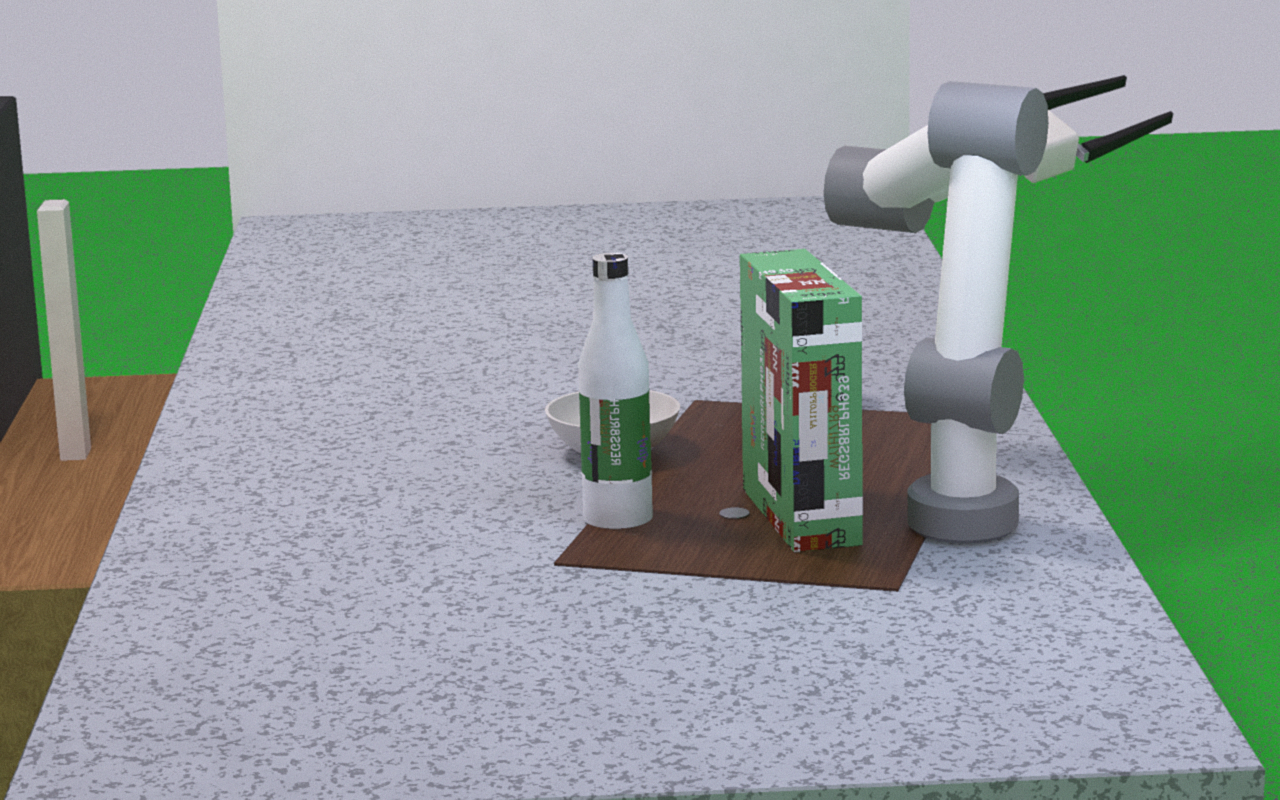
Query: Check whether the distance from the camera to the box at (802, 398) is below 5.1 m. Format: JSON
Result: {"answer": true}
Query: Check whether the distance from the camera to pixel (867, 336) is below 2 m. Format: JSON
Result: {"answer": false}
Query: Check whether the distance from the camera to the coin at (734, 513) is below 1 m. Format: JSON
Result: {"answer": false}
Query: Check whether the distance from the camera to pixel (402, 310) is below 6 m. Format: JSON
Result: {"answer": true}
Query: Check whether the distance from the camera to the bottle at (614, 406) is below 0.9 m. Format: JSON
Result: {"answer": false}
Query: Check whether the distance from the camera to pixel (894, 408) is below 4 m. Format: JSON
Result: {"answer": true}
Query: What's the distance from my viewpoint to pixel (1151, 244)? (in meters) Format: JSON
Result: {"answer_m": 5.85}
Query: Answer this for the image: pixel (500, 783) closer to the camera than pixel (1092, 153)? Format: JSON
Result: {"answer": true}
